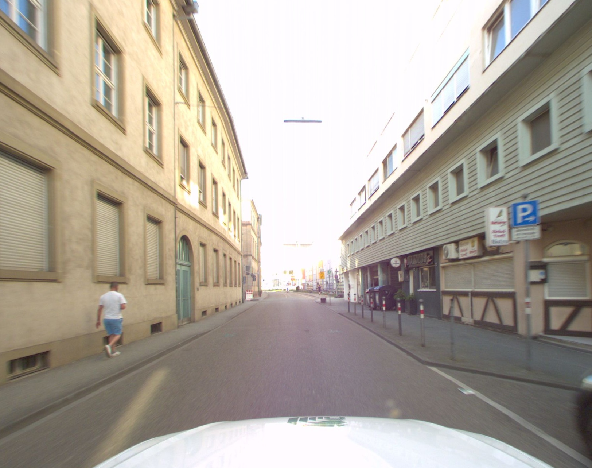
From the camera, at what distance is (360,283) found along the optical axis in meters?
29.3

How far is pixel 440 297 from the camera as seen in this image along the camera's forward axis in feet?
44.8

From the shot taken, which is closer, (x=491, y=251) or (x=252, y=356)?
(x=252, y=356)

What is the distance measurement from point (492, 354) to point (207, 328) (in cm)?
1039

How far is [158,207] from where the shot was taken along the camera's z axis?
12810 mm

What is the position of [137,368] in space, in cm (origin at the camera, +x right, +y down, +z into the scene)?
(-324, 273, 709)

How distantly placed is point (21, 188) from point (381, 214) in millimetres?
17934

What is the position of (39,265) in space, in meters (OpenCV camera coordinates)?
(-4.91, 0.62, 7.02)

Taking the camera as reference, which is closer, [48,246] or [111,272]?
[48,246]

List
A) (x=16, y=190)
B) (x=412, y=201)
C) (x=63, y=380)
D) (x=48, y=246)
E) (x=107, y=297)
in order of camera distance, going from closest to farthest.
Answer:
(x=63, y=380), (x=16, y=190), (x=48, y=246), (x=107, y=297), (x=412, y=201)

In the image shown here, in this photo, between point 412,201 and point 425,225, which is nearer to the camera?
point 425,225

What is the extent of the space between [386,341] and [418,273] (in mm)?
7423

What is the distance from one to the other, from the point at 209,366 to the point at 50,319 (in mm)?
3156

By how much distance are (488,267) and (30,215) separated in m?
11.6

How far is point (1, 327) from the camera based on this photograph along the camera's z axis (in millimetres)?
5792

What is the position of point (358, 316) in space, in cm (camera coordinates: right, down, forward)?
(310, 401, 1683)

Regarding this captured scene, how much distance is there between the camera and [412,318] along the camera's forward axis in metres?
14.8

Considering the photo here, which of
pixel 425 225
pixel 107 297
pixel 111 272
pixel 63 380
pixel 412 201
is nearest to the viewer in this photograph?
pixel 63 380

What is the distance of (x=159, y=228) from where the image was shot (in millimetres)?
13062

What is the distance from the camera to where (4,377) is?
5.66 meters

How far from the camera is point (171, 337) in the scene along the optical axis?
10.9 metres

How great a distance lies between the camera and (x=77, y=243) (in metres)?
7.99

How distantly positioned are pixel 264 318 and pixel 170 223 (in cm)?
659
